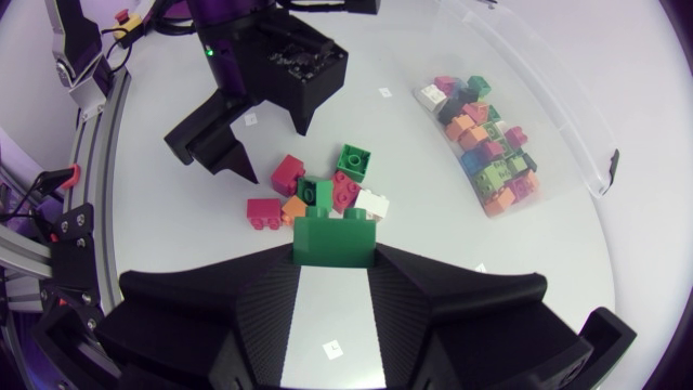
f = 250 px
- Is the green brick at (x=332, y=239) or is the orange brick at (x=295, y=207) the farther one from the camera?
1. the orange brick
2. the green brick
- 1
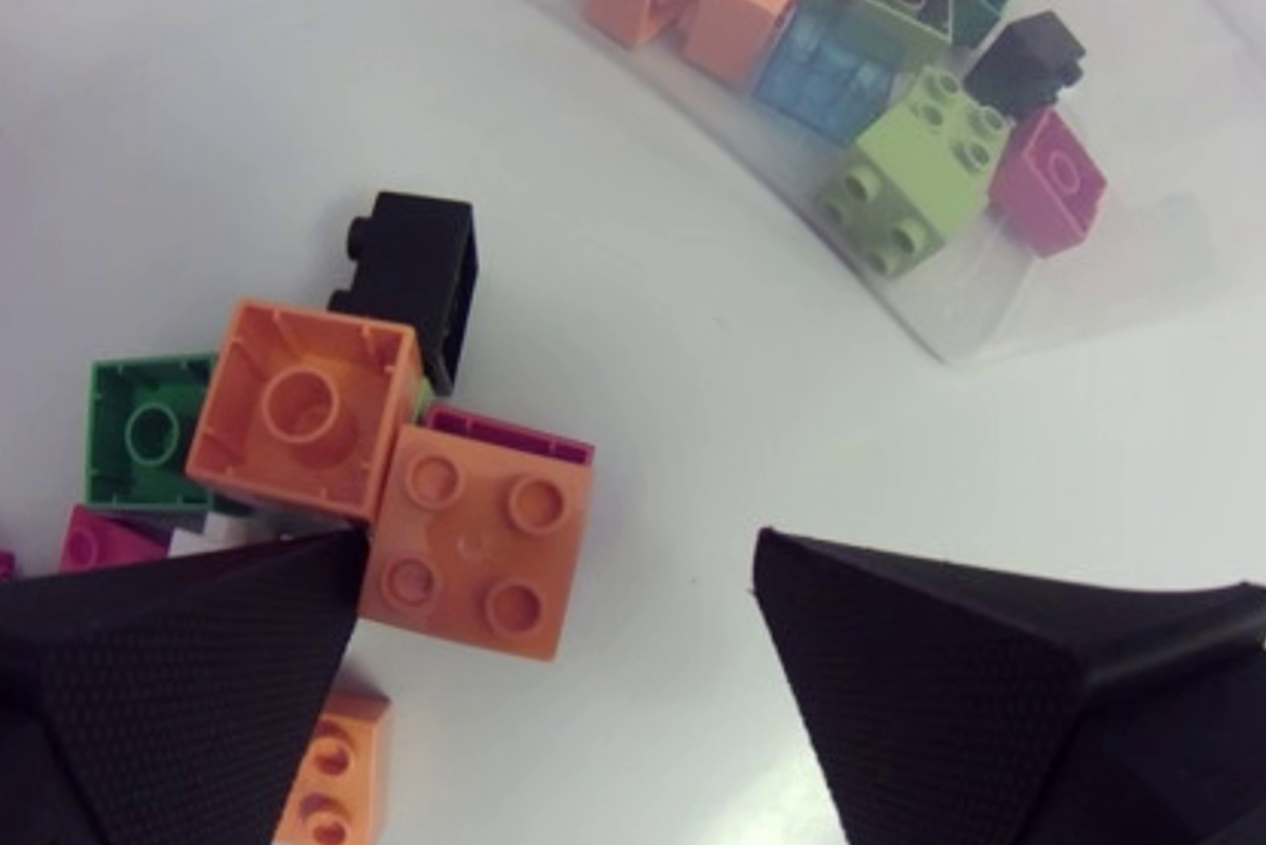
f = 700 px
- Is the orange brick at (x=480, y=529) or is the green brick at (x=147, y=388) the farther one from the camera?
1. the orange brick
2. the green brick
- 2
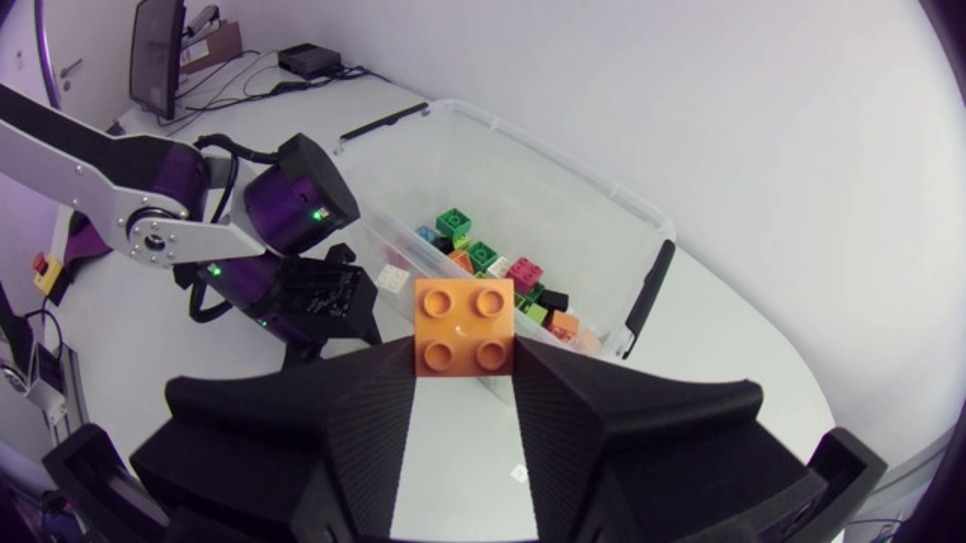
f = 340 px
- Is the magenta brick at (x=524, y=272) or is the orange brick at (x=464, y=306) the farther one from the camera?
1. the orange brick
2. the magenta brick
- 2
